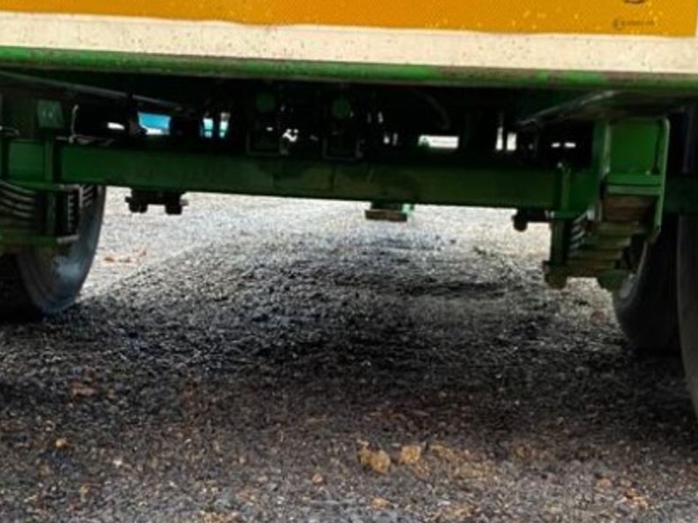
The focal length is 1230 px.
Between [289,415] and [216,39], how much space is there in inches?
44.7

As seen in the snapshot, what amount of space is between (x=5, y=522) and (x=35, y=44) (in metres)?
0.77

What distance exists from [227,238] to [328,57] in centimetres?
467

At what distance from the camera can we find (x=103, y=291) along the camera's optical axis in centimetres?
447

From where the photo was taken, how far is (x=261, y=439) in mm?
2490

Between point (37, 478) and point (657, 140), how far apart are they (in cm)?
129

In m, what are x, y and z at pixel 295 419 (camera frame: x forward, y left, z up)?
(2.65, 0.12, -0.34)

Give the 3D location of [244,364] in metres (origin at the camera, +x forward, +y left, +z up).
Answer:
(3.21, 0.28, -0.27)

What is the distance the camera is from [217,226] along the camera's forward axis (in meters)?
7.12

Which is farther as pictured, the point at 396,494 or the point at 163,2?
the point at 396,494

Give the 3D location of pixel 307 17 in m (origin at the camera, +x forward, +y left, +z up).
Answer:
(1.75, 0.06, 0.34)

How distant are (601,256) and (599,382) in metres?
0.71

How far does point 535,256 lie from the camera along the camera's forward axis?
626 centimetres

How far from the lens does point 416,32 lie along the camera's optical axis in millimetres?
1749

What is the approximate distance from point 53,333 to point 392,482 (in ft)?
5.33

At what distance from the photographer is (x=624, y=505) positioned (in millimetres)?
2222

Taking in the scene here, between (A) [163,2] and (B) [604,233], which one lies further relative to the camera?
(B) [604,233]

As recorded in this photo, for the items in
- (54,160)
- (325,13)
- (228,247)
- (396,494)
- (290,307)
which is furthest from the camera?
(228,247)

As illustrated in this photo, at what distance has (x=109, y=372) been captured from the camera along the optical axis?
10.00 ft

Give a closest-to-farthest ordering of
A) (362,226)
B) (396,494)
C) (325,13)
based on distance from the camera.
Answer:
(325,13) → (396,494) → (362,226)

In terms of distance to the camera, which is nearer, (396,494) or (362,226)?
(396,494)

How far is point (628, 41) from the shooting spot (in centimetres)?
176

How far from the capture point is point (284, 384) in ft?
9.83
